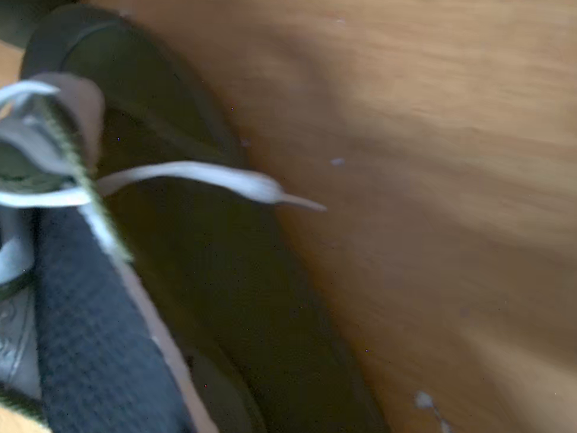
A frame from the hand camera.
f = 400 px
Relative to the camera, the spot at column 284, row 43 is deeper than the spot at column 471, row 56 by 1.1 inches.
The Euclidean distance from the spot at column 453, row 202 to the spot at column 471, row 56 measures 1.8 inches.
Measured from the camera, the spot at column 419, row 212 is 6.2 inches away.
